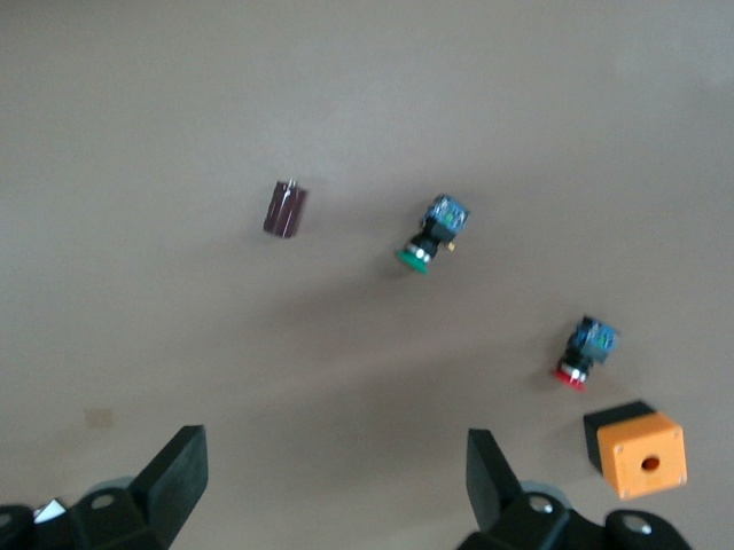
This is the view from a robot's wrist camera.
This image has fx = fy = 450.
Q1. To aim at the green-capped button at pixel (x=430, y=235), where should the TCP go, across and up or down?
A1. right 75 mm, then up 68 mm

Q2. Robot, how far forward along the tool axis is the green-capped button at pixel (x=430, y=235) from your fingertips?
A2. 293 mm

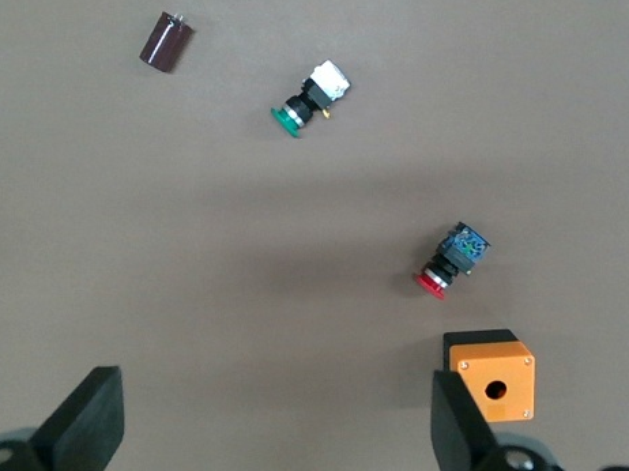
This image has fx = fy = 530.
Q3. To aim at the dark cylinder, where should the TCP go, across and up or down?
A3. left 131 mm, then up 162 mm

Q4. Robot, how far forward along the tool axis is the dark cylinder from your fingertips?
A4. 363 mm

